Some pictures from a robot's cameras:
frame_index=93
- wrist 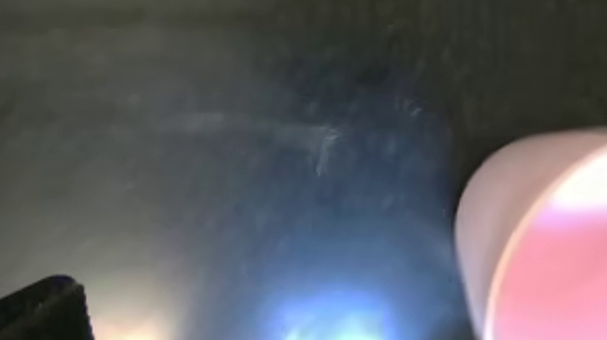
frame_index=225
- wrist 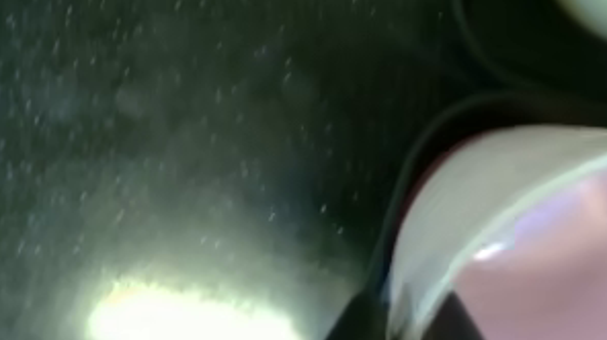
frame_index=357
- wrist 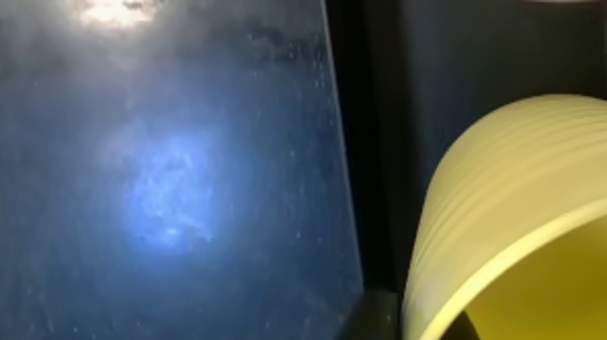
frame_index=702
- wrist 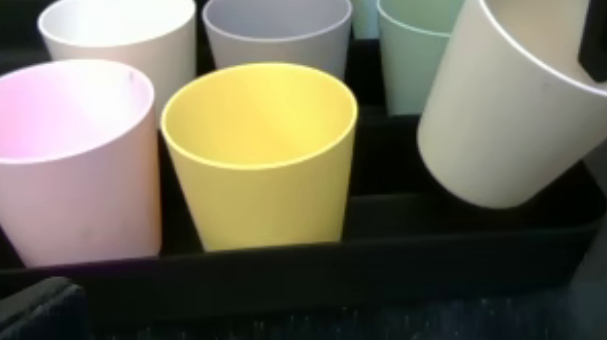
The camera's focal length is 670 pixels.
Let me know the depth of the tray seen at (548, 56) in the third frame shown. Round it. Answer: 7 inches
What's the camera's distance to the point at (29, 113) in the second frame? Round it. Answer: 7 inches
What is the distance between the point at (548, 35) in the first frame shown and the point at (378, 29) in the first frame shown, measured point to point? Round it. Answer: 2 inches
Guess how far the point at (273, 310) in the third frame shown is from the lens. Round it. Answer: 8 inches
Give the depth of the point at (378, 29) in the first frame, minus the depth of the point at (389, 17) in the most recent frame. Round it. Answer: -6 inches
